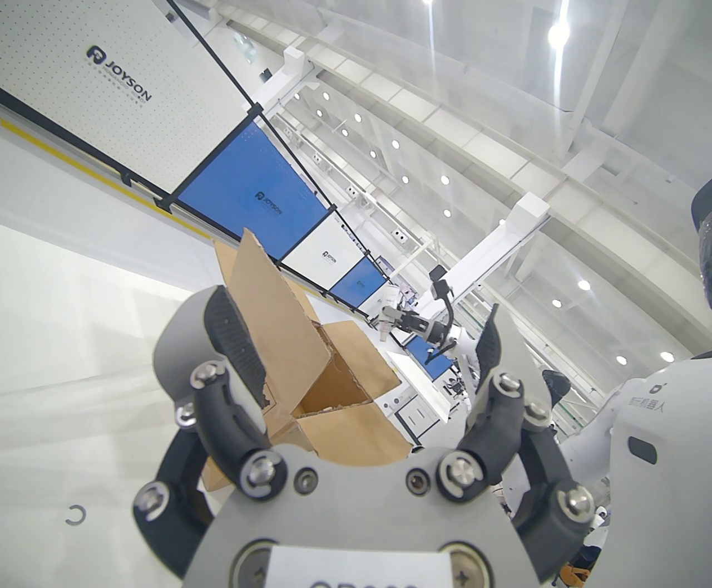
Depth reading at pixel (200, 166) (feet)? 7 feet
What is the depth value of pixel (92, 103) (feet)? 5 feet
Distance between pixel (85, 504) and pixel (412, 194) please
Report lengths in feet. 26 feet
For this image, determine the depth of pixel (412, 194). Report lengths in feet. 24 feet
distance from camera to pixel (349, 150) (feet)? 24 feet
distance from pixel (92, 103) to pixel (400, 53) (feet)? 20 feet
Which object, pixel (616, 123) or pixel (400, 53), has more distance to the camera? Pixel (400, 53)
